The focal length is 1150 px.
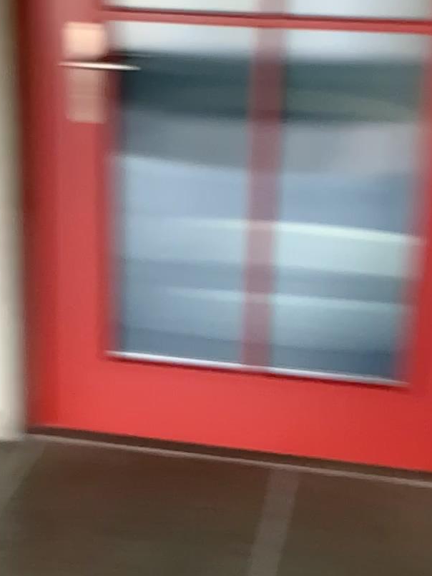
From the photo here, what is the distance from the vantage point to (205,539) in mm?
2619

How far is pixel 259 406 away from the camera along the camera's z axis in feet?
9.67

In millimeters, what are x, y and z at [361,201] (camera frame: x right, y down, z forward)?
(469, -278, 3754)

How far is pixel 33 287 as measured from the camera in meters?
2.96

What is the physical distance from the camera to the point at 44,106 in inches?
109

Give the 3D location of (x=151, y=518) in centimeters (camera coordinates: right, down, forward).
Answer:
(-15, 54, 270)

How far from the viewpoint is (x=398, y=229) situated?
3.73m

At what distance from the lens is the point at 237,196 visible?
390 cm

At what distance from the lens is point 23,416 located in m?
3.06

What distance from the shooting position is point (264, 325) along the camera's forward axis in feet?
12.1

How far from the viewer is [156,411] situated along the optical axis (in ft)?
9.85

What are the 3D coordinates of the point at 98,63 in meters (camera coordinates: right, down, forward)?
(-0.28, -0.54, 2.78)
